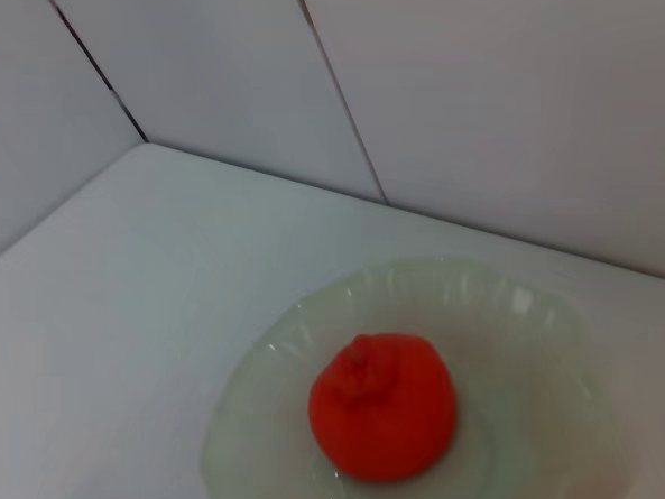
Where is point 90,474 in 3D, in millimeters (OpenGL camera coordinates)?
(-171, -159, -483)

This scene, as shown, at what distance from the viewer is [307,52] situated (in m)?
0.499

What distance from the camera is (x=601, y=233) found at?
1.424ft

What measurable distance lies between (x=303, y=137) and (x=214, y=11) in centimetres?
12.4

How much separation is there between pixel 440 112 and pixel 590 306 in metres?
0.157

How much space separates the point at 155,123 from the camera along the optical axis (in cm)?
79.8

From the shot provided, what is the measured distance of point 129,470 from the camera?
1.551 ft

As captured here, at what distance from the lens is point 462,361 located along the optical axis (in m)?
0.426

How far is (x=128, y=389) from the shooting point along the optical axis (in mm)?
534

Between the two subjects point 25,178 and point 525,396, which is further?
point 25,178

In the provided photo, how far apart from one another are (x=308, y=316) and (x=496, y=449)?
13.8cm

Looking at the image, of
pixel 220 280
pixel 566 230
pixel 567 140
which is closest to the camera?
pixel 567 140

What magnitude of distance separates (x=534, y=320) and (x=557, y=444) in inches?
3.30

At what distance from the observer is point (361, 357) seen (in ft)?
1.204

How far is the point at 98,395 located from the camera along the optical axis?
0.542 m

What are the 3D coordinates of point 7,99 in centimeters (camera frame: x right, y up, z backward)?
(-35.1, 16.2, -74.1)

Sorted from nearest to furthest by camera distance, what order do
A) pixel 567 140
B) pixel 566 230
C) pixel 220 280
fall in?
pixel 567 140 → pixel 566 230 → pixel 220 280

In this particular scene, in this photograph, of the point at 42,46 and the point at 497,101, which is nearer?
the point at 497,101

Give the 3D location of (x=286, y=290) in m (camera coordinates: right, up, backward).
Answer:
(-0.037, -0.034, -0.550)

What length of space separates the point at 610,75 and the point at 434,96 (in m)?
0.123

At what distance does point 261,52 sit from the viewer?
53.9cm

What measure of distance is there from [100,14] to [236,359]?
0.392m

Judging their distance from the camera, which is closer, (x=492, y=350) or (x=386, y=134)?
(x=492, y=350)
